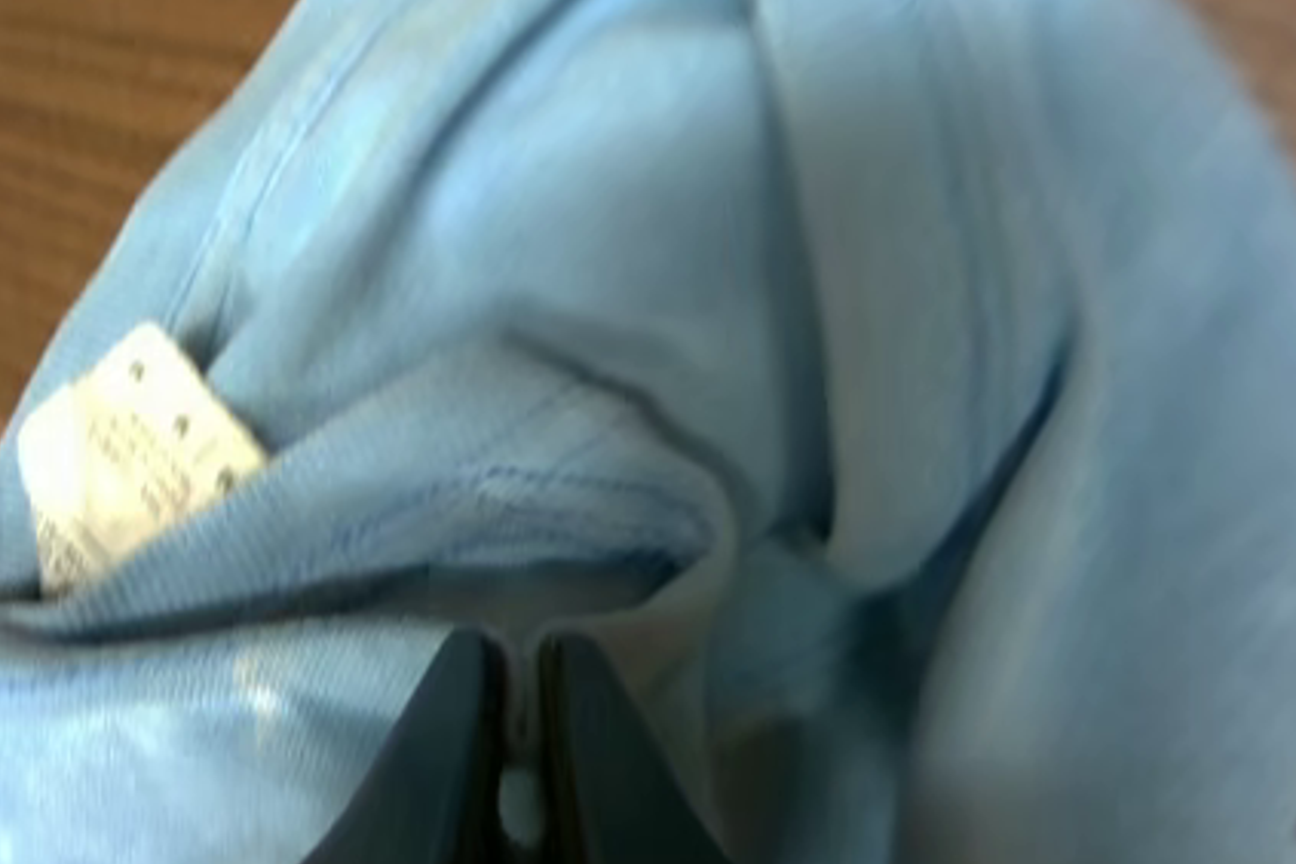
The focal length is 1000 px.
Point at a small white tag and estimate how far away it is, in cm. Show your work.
Position in the image: (136, 448)
Endpoints: (34, 528), (207, 390)
Apparent size = √((207 − 34)² + (528 − 390)²) = 221 px
True size ≈ 2.9 cm
Distance = focal length × true size ÷ apparent size = 1000 × 2.9 ÷ 221 = 13.1 cm
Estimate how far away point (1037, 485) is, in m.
0.095
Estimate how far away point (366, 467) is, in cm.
11.6
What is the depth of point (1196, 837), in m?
0.087
